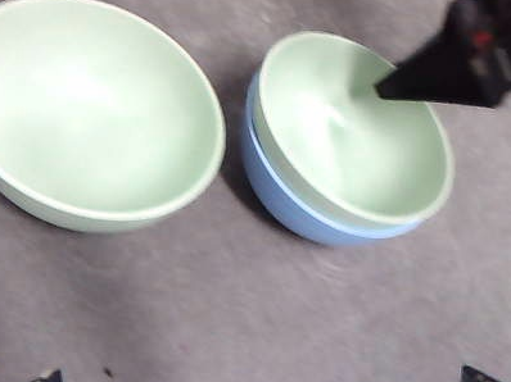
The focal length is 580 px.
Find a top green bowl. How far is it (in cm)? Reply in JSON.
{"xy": [363, 158], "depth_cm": 41.9}
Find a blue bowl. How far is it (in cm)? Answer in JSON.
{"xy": [279, 199], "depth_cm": 35.1}
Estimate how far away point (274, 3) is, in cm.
48.3
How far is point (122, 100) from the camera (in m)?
0.356
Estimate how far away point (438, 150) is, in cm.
38.9
